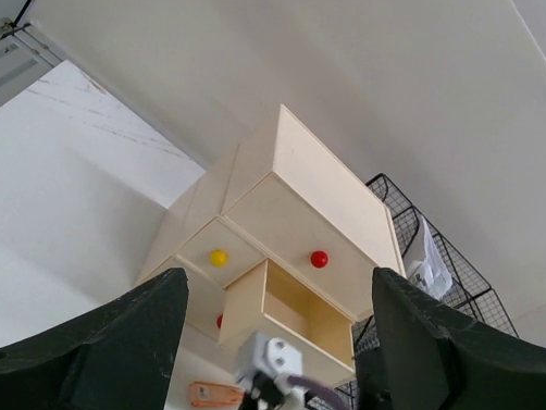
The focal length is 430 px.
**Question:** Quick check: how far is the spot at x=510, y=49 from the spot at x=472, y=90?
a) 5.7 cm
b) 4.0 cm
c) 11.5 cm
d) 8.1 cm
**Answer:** d) 8.1 cm

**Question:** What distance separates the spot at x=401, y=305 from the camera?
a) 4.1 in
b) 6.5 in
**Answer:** a) 4.1 in

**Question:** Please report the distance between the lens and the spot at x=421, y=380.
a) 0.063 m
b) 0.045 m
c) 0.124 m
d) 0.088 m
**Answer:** d) 0.088 m

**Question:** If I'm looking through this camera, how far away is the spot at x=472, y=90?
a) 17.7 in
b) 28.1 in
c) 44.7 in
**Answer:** b) 28.1 in

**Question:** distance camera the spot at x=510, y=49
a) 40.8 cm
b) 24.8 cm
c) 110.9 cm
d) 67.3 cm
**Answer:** d) 67.3 cm

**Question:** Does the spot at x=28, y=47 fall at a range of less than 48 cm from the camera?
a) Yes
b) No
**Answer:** b) No

